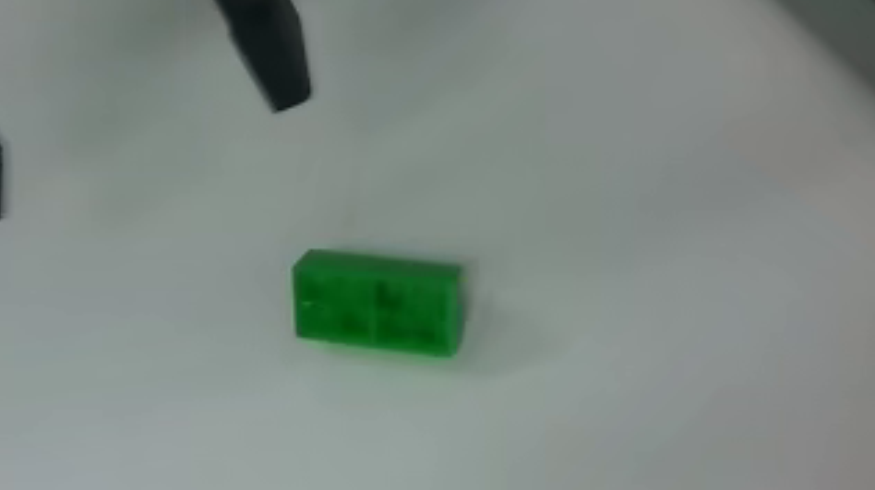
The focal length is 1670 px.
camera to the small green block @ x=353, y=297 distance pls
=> 323 millimeters
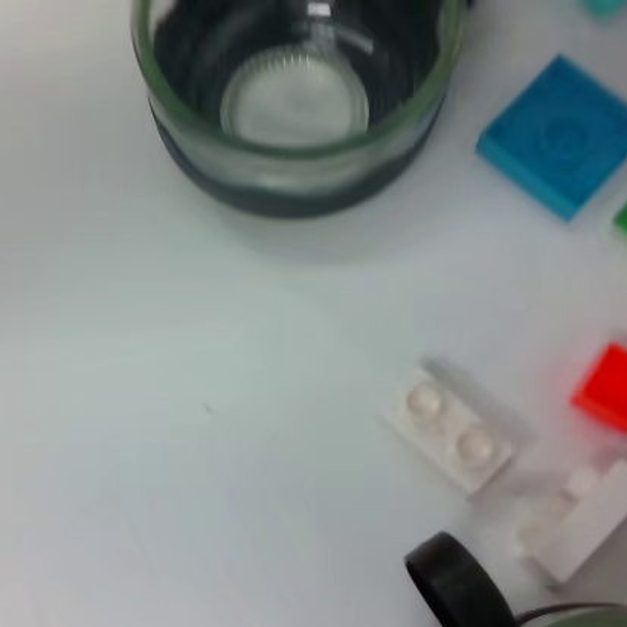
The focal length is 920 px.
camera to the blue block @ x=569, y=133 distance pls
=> 240 millimeters
